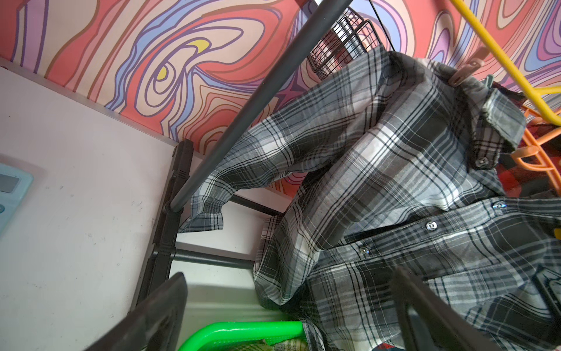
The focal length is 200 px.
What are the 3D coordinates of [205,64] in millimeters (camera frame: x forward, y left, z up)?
(434, 167, 224)

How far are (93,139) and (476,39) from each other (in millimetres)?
903

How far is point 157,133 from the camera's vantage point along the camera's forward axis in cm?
51.0

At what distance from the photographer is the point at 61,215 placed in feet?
0.948

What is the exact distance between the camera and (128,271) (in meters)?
0.308

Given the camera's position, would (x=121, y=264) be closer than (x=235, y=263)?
Yes

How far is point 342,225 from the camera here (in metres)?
0.294

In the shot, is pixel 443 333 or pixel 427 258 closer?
pixel 443 333

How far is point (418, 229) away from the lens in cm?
29.1

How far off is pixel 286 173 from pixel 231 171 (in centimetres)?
10.6

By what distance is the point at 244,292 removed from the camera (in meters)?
0.426

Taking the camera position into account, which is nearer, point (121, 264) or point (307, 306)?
point (307, 306)

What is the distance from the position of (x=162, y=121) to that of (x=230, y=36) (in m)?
0.262

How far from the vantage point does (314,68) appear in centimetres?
47.7

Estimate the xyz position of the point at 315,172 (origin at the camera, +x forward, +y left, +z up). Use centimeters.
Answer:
(36.9, -6.5, 0.1)

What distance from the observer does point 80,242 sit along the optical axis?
11.33 inches

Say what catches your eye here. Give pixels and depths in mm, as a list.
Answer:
- grey shirt (379, 182): 273 mm
- pale pink clothespin (464, 71): 257 mm

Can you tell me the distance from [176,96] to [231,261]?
0.379 metres
